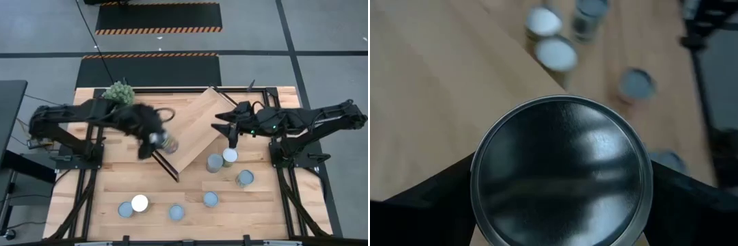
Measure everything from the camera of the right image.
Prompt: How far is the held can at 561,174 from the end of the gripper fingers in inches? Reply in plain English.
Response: About 1.0 inches from the held can at 561,174.

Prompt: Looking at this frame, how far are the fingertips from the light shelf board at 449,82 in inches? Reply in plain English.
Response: It's 8.9 inches.

